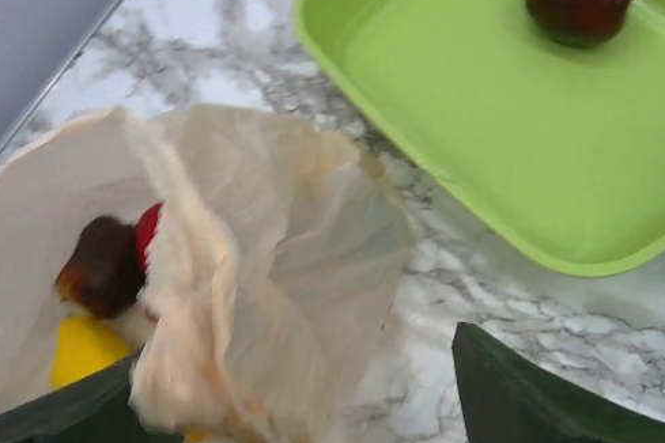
Is the straight-line distance from the robot's fingertips to the fake fruits more than 70 cm?
Answer: no
Starting from the tray near column 492, row 142, which way in the image do you go to reach the fake fruits: up or down?
Answer: down
Which side is the tray near column 492, row 142 on compared to the fake fruits in the image, right or left?
Answer: right
Does the gripper overshoot the tray near column 492, row 142 with its fingertips when it advances 13 cm in its pointing direction?
Answer: no
